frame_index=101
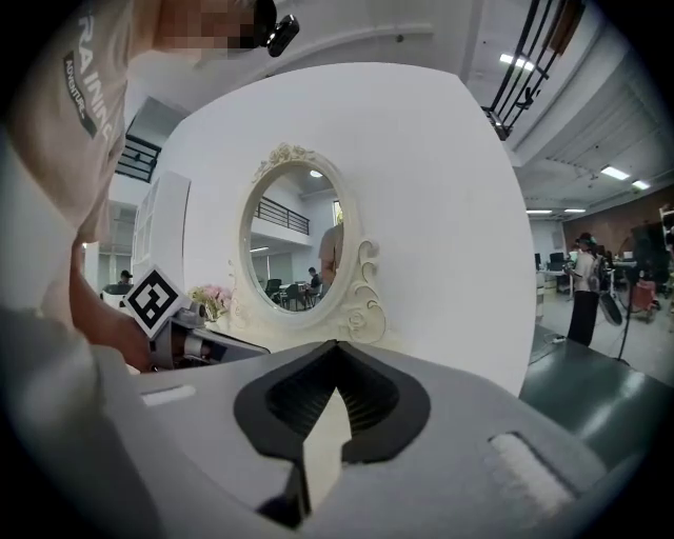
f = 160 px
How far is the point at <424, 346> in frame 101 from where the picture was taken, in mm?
About 424mm.
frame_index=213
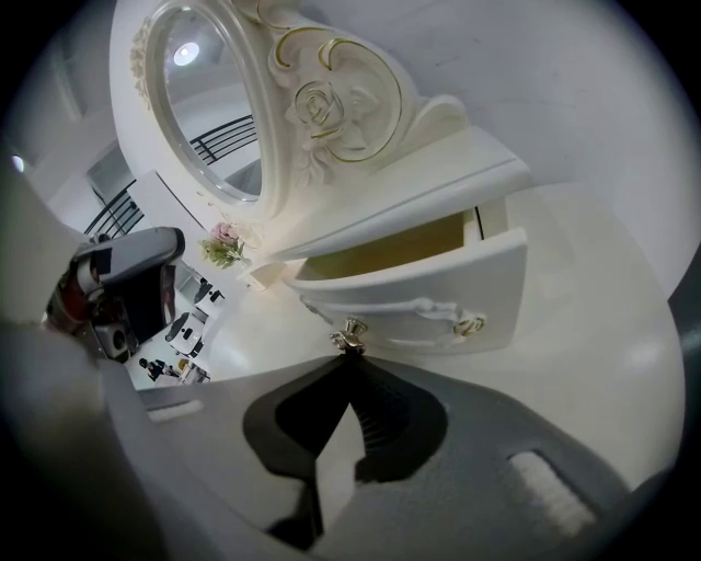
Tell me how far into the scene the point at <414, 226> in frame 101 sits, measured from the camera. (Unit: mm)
About 441mm.
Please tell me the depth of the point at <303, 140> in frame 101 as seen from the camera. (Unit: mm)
About 536mm.
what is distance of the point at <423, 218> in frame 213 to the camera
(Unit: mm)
About 62mm.
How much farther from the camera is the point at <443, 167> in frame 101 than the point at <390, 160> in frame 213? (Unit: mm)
256mm.
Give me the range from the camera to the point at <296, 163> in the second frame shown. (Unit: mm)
About 216mm.
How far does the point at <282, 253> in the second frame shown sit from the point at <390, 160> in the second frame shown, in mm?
About 160mm.
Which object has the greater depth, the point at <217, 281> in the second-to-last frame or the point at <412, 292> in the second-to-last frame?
The point at <217, 281> in the second-to-last frame.
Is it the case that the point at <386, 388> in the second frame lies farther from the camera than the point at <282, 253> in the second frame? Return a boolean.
False
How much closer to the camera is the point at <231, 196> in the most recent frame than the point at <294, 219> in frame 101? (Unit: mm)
180mm.
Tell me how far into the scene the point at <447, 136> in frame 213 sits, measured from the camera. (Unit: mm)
About 117mm.
